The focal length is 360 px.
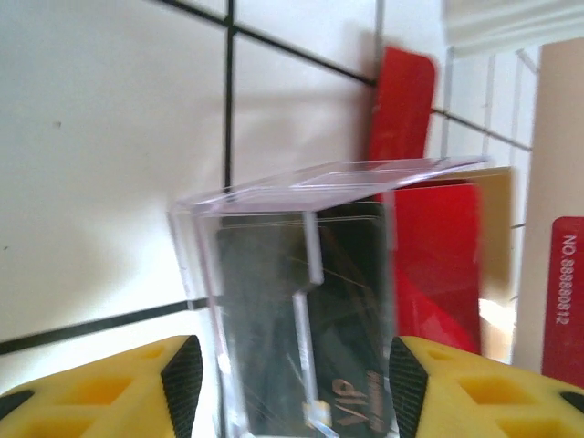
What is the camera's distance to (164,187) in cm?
11.7

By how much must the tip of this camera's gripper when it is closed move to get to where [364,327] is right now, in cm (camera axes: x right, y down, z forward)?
(2.4, 0.2, 3.1)

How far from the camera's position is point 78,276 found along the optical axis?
10.1 cm

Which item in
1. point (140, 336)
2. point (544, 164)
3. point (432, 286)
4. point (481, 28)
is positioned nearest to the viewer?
point (140, 336)

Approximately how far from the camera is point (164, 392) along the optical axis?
0.246 feet

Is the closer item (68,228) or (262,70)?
(68,228)

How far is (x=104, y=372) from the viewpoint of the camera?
7.1cm

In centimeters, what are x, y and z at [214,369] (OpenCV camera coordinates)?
(-2.9, 5.7, 13.8)

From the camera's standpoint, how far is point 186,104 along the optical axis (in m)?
0.120

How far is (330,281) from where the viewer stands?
12.3 centimetres

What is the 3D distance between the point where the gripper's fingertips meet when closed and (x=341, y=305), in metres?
0.035

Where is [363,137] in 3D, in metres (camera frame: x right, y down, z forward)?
(0.040, -0.045, 0.195)

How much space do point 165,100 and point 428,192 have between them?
96mm

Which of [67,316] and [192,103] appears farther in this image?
[192,103]

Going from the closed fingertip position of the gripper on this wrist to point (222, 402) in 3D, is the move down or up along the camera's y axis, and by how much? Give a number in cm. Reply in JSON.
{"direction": "down", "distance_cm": 3.8}

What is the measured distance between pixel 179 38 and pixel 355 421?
147 millimetres

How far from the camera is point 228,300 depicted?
0.137 m

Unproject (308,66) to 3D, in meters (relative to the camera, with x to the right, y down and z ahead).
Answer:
(0.008, -0.069, 0.160)

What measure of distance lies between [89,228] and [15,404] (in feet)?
0.171

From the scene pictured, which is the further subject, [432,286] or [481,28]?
[481,28]

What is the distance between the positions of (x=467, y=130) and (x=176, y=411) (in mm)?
310

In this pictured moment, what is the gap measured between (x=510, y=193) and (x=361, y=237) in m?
0.075

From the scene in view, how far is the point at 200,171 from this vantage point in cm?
12.6

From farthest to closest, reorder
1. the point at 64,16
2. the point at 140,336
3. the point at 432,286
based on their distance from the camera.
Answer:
1. the point at 432,286
2. the point at 140,336
3. the point at 64,16

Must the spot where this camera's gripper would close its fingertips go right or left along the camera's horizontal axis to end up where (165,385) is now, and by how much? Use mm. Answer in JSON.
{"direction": "left", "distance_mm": 28}

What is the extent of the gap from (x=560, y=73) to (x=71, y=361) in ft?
2.074

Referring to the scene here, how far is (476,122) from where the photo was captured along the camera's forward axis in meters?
0.321
